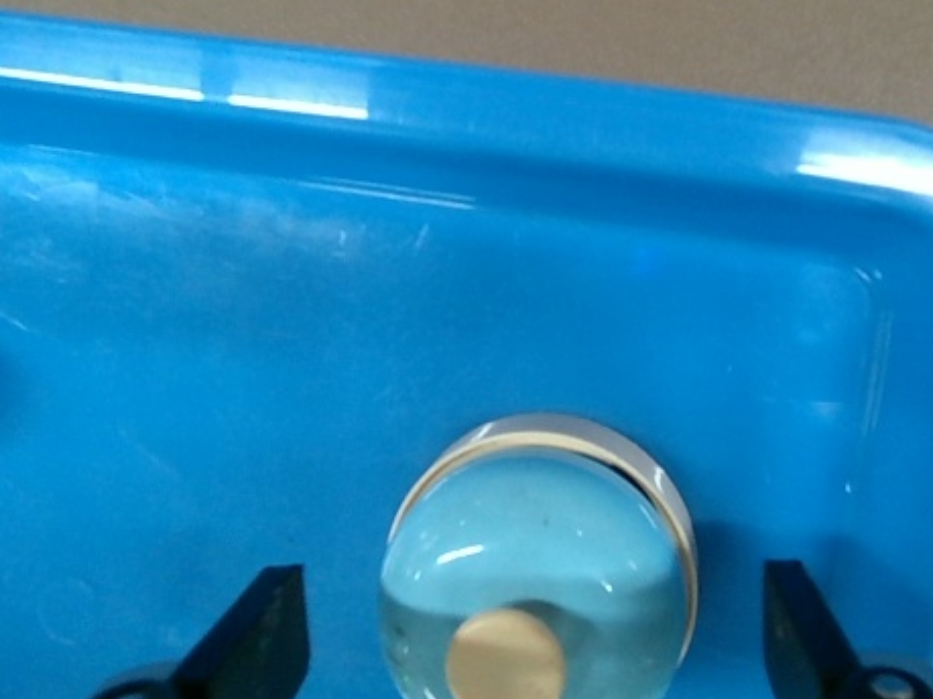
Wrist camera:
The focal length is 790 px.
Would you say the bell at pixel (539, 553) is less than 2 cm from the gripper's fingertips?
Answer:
no
